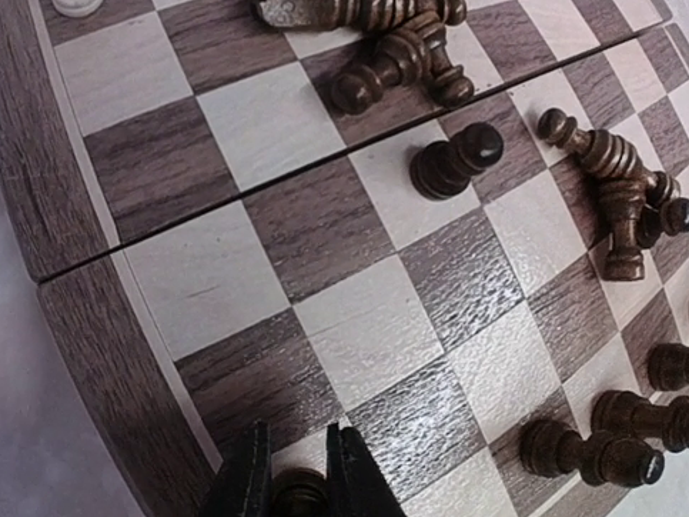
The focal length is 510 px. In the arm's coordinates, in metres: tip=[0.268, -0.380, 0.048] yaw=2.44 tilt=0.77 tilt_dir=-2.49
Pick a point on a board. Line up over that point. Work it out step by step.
Board: at (333, 296)
Going straight down, the gripper lands at: (283, 435)
Gap right in the picture ≈ 0.013 m
Gap up in the picture ≈ 0.033 m
Picture right, in the arm's axes = (cos(yaw), sin(yaw)) = (cos(2.44), sin(2.44)) = (-0.764, 0.645)
Picture up, in the arm's axes = (-sin(yaw), cos(yaw)) = (-0.645, -0.764)
Move = gap right * picture right + gap up * picture up = 0.013 * (-0.764, 0.645) + 0.033 * (-0.645, -0.764) = (-0.031, -0.017) m
Target = tip + move = (0.268, -0.380) + (-0.031, -0.017) = (0.237, -0.397) m
Distance to move = sqrt((-0.031)^2 + (-0.017)^2) = 0.035 m
Lined up already (within 0.02 m)? 0.035 >= 0.02, so no
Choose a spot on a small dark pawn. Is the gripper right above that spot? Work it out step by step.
Small dark pawn: at (678, 214)
Going straight down, the gripper lands at: (283, 435)
Gap right in the picture ≈ 0.118 m
Gap up in the picture ≈ 0.049 m
Picture right, in the arm's axes = (cos(yaw), sin(yaw)) = (cos(2.44), sin(2.44)) = (-0.764, 0.645)
Picture up, in the arm's axes = (-sin(yaw), cos(yaw)) = (-0.645, -0.764)
Move = gap right * picture right + gap up * picture up = 0.118 * (-0.764, 0.645) + 0.049 * (-0.645, -0.764) = (-0.122, 0.039) m
Target = tip + move = (0.268, -0.380) + (-0.122, 0.039) = (0.146, -0.341) m
Distance to move = sqrt((-0.122)^2 + 0.039^2) = 0.128 m
Lined up (within 0.02 m)? 0.128 >= 0.02, so no
